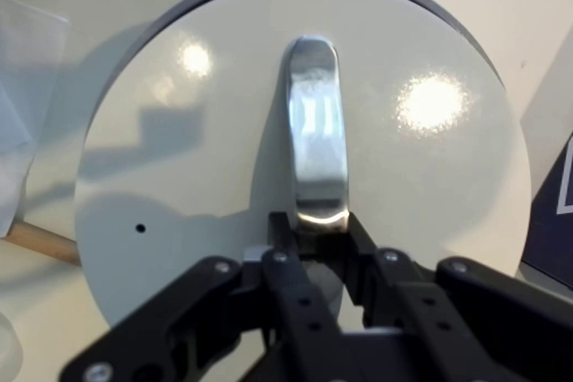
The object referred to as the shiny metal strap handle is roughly 80 mm long.
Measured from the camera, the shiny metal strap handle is 158 mm away.
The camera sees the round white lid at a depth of 182 mm.
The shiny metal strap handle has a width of 21 mm.
